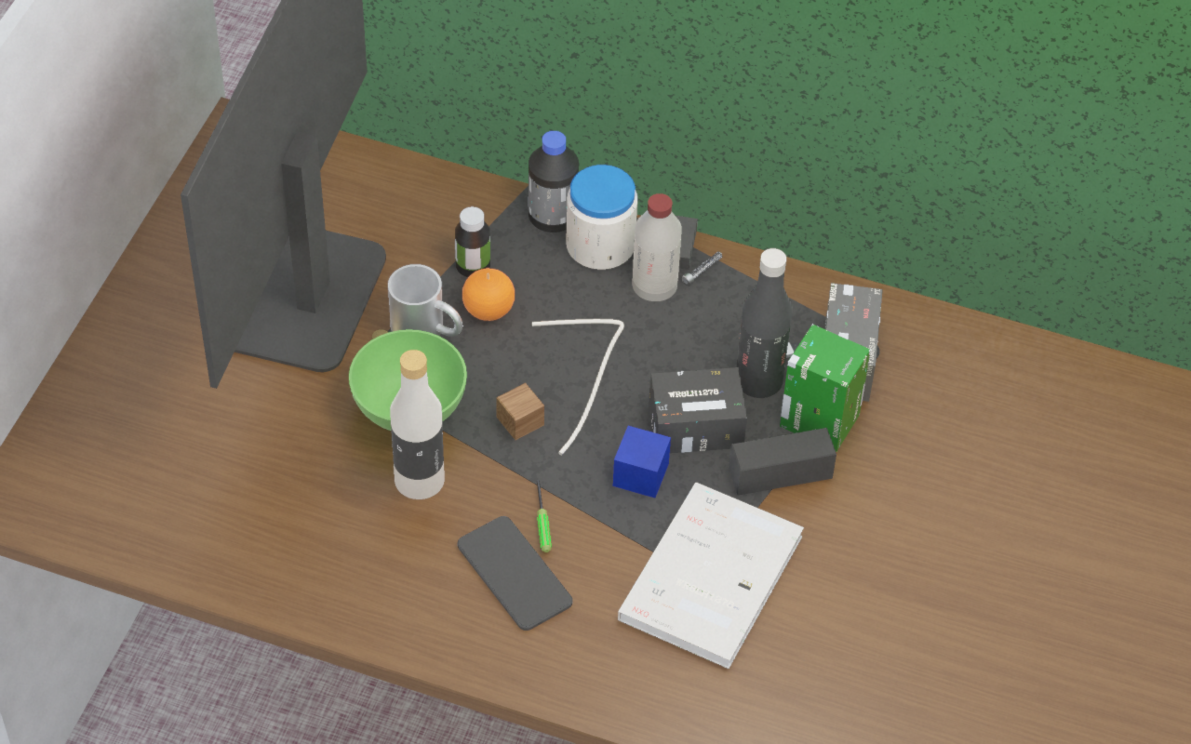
In this image, the depth of the bolt at (x=701, y=269) is roughly 3.28 m.
The distance between the lens and the phone at (x=515, y=573) is 2.99 m.
The z-distance from the camera to the box at (x=698, y=408) is 3.08 m.
The depth of the block at (x=641, y=461) is 3.04 m.
The range from the camera to pixel (x=712, y=232) is 3.73 m.
In this image, the depth of pixel (x=338, y=323) is roughly 3.21 m.
